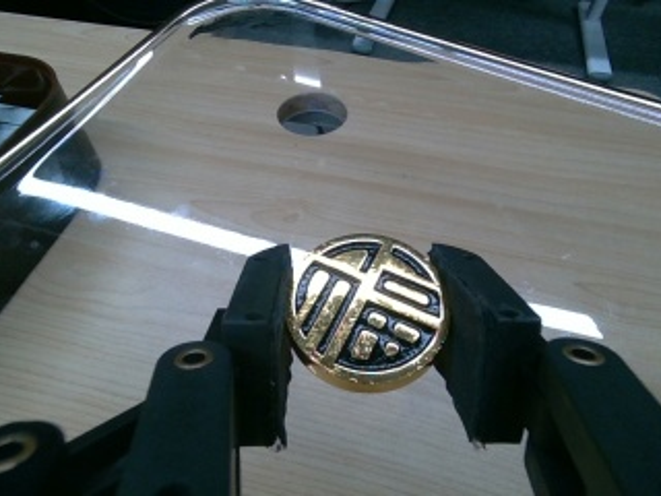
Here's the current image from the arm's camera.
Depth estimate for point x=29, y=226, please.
23.2cm

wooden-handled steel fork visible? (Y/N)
N

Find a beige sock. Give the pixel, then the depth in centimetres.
Not in view

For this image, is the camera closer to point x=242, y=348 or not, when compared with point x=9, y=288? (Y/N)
Y

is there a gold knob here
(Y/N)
Y

